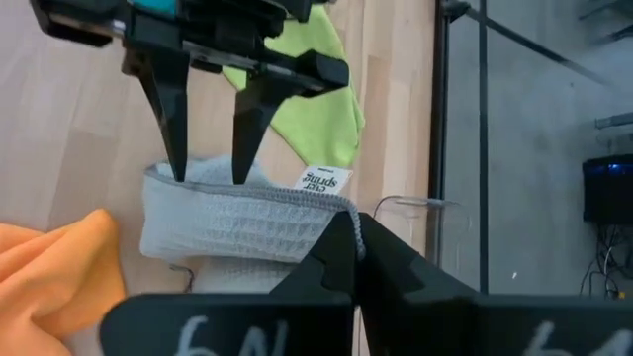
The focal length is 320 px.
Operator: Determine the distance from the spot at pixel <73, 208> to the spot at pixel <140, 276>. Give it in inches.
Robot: About 4.0 in
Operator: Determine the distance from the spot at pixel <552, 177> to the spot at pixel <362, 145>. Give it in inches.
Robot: About 94.8 in
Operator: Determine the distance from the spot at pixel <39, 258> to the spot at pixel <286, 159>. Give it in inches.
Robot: About 11.2 in
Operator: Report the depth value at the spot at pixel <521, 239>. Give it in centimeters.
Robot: About 206.8 cm
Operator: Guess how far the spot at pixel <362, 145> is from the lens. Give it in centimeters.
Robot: About 51.2 cm
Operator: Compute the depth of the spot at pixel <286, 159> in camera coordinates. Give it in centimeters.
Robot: About 45.3 cm
